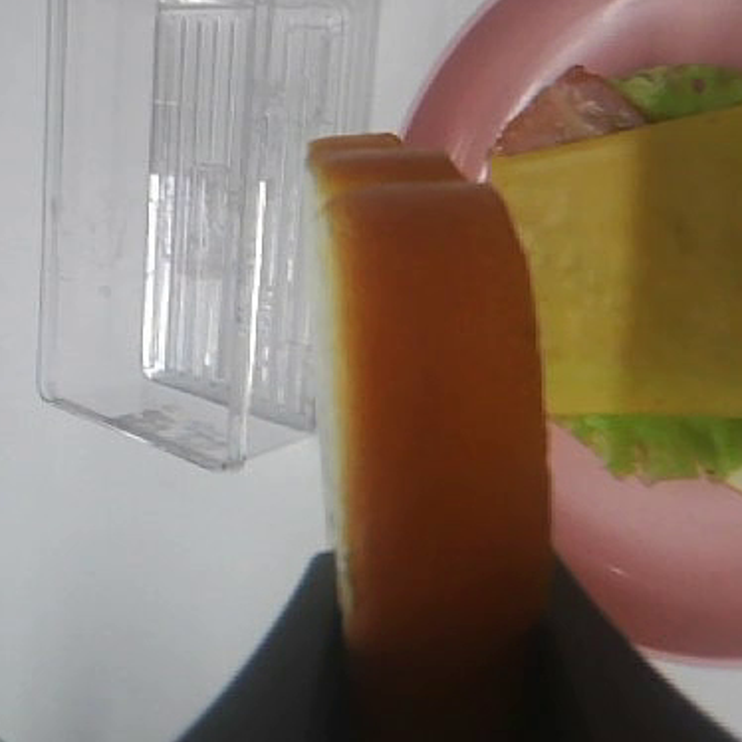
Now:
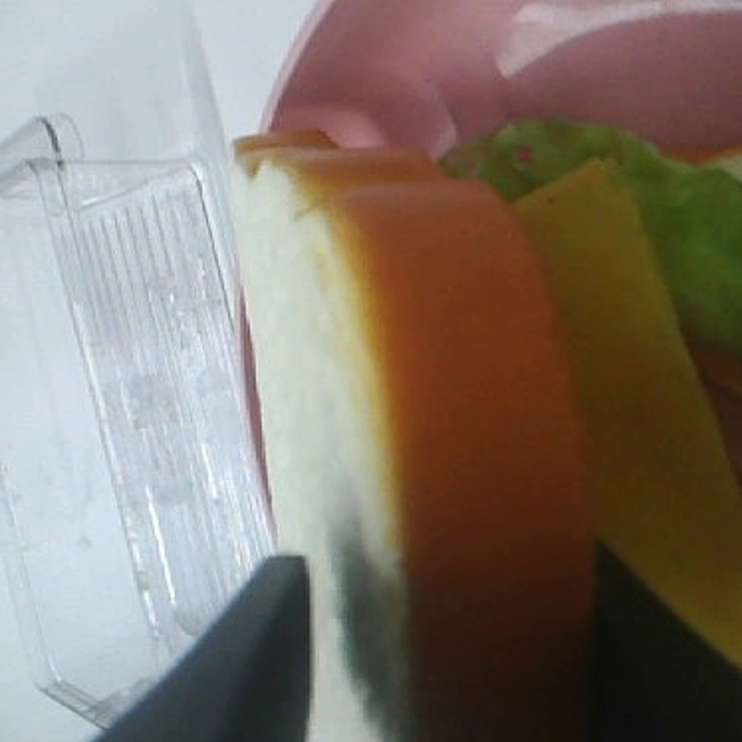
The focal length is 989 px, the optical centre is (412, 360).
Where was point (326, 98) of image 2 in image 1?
[536, 1]
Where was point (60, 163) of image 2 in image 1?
out of view
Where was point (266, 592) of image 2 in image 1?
on the gripper
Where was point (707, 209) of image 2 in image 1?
out of view
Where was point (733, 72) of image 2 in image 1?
out of view
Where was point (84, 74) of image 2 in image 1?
out of view
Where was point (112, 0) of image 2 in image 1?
out of view
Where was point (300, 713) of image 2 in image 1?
on the gripper
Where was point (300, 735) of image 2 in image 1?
on the gripper
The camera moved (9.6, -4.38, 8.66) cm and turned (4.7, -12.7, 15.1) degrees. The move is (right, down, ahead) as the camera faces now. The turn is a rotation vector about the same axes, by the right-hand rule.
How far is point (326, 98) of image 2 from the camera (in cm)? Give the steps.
Same point in image 1: (536, 1)
Lens distortion: small
Corrected for the turn = (536, 1) rotated by (-4.7, 12.7, -15.1) degrees = (668, 28)
Parallax in x = 668 - 326 = 342 px
Pixels from centre = 668 - 412 = 256 px
Depth = (focal length * move right - pixels from centre * move ahead) / parallax = (989 * 9.6 - 256 * 8.66) / 342 = (9494.4 - 2216.96) / 342 = 7277.44 / 342 = 21.3 cm
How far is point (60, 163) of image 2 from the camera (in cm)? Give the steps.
Same point in image 1: out of view, so can't triangulate
Depth ≈ 27.4 cm
